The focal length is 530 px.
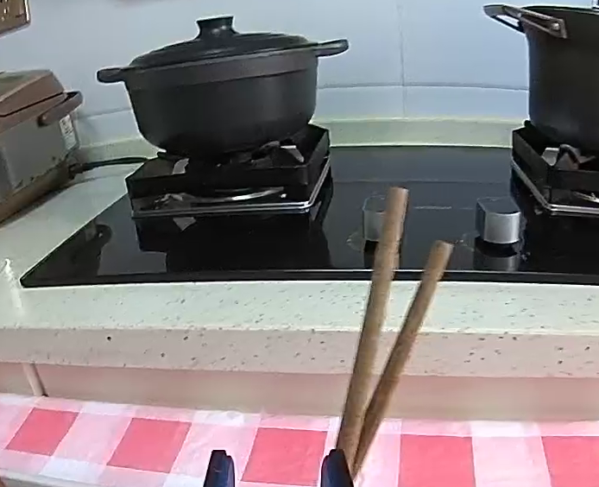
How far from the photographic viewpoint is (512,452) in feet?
1.161

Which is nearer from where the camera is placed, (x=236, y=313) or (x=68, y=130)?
(x=236, y=313)

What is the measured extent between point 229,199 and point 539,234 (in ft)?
1.074

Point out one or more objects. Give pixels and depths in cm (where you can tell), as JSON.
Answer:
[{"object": "speckled counter", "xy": [346, 330]}, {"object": "lidded black casserole pot", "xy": [223, 83], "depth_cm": 53.8}, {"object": "black glass hob", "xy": [407, 251]}]

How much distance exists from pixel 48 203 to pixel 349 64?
53.5 cm

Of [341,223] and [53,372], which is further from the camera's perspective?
[341,223]

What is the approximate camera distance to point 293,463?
0.367 m

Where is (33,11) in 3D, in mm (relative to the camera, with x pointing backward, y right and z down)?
(-889, -506, -480)

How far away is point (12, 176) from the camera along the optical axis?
699 millimetres

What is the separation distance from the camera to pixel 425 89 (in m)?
0.863

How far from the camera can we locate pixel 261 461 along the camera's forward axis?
372 millimetres

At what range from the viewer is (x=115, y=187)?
2.549 ft

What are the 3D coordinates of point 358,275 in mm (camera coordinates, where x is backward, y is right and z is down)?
(-431, 48, 25)

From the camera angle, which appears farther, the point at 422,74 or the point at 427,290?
the point at 422,74

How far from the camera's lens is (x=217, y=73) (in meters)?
0.532

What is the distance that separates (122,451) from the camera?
0.390 meters

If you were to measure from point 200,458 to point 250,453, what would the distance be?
0.128ft

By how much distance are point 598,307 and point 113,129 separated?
2.908ft
